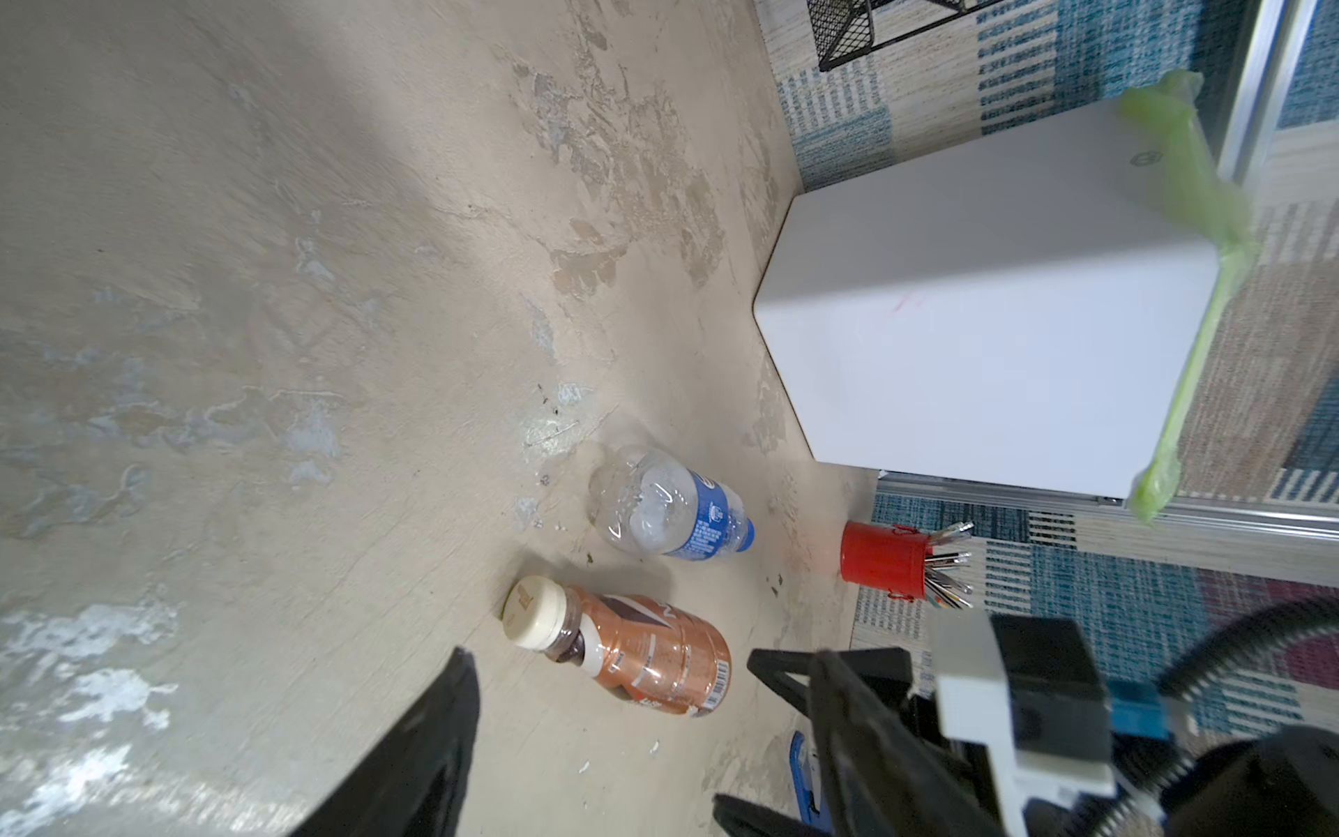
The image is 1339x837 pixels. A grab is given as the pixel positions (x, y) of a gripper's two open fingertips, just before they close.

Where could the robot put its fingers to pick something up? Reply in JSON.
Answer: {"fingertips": [[600, 715], [642, 574]]}

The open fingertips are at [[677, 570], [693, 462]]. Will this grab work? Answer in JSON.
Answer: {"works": true}

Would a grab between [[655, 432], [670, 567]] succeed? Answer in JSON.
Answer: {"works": true}

